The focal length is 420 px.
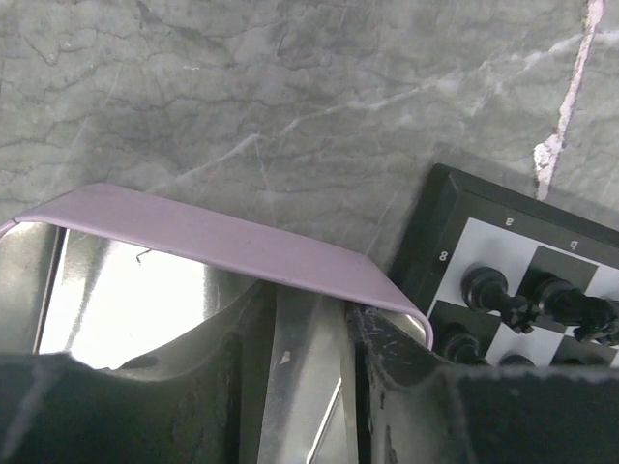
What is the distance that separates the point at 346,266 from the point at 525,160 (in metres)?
0.09

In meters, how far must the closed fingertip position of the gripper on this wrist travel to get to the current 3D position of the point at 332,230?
0.02

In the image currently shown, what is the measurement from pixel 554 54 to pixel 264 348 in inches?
5.89

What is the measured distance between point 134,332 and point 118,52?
0.09 meters

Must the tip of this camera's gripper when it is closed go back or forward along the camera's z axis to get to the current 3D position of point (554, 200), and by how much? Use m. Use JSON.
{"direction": "forward", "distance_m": 0.020}

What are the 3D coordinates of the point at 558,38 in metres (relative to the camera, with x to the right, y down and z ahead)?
(0.093, -0.073, 0.152)

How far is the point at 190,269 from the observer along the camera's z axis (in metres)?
0.15

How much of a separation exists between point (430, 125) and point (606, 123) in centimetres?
7.7

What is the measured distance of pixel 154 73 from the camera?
13.4 centimetres

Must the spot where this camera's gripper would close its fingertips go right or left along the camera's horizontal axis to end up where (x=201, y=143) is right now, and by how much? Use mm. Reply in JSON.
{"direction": "left", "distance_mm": 35}

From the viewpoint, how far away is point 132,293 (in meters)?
0.15

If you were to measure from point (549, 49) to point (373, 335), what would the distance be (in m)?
0.13

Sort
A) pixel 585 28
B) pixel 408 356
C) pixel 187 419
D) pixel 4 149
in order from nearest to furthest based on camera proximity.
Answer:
pixel 187 419 < pixel 408 356 < pixel 4 149 < pixel 585 28

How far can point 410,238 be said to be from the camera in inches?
6.22

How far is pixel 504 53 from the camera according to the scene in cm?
15.0

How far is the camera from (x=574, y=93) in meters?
0.16

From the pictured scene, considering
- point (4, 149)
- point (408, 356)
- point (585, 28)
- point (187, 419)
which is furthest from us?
point (585, 28)

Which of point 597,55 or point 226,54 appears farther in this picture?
point 597,55

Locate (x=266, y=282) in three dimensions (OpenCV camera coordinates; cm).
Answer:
(-1.4, 1.6, 13.5)

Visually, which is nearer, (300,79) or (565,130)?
(300,79)

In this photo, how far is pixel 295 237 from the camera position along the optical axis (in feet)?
0.49

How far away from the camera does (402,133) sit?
0.499 feet

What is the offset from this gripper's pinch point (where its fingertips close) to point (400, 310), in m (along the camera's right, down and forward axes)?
(0.029, 0.005, -0.025)

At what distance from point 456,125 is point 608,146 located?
0.230ft

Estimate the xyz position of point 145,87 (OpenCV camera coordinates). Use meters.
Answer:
(-0.052, -0.046, 0.135)

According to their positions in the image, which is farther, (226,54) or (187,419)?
(226,54)

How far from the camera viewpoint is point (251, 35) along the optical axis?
0.14 meters
